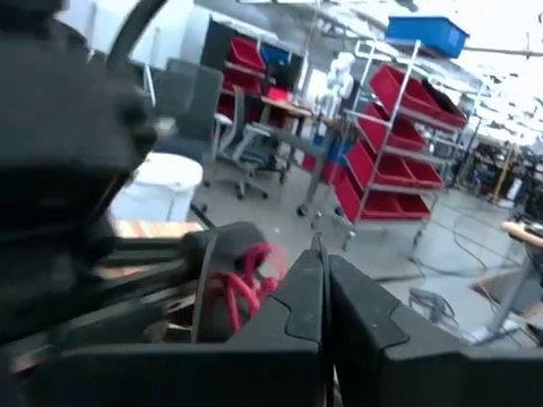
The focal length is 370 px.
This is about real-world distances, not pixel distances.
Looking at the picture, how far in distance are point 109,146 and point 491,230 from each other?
585.1 centimetres

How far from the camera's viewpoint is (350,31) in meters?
5.395

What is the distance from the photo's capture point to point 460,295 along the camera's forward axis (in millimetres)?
2907

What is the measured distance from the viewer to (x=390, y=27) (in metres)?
3.051

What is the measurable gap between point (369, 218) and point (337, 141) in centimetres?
83.1

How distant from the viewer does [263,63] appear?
4731 millimetres

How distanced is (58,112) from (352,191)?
325.5cm

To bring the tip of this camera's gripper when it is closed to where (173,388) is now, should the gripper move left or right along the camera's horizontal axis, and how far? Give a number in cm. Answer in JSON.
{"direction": "left", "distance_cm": 2.5}

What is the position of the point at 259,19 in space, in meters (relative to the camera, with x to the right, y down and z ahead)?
(-0.166, -2.630, 5.239)

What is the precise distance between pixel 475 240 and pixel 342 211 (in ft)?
7.174

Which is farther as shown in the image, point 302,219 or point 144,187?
point 302,219

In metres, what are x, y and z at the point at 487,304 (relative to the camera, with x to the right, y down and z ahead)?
(1.753, 0.823, 2.872)

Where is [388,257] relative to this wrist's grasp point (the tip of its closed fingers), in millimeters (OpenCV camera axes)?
(1059, 473, 3194)

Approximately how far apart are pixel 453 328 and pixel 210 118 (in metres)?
2.340

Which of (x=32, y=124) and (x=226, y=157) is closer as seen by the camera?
(x=32, y=124)

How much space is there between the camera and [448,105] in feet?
10.916

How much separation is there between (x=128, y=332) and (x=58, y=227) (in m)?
0.041

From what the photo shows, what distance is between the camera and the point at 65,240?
11.9 cm

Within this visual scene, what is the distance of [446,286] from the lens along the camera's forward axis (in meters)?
3.009

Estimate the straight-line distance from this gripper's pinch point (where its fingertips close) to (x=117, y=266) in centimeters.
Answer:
60.2

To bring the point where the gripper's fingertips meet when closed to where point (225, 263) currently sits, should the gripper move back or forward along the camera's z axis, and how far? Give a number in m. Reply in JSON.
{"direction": "forward", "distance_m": 0.025}

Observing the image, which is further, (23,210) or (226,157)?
(226,157)

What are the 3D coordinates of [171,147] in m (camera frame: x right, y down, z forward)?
(-0.707, -0.397, 2.632)

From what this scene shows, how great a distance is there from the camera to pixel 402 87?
2.855 meters

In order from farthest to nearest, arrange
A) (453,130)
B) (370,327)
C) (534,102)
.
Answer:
1. (534,102)
2. (453,130)
3. (370,327)

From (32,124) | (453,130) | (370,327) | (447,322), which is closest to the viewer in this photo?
(370,327)

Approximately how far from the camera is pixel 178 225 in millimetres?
843
